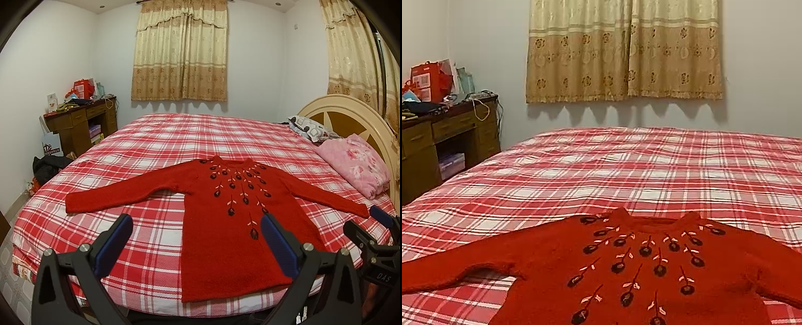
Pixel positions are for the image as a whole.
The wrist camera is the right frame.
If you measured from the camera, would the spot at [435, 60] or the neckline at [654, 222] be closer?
neckline at [654, 222]
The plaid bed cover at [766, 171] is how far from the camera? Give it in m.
0.887
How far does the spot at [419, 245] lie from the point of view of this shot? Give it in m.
0.608
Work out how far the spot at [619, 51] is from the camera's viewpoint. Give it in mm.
2293
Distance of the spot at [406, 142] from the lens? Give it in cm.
178.6
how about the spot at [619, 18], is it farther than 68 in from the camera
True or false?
true
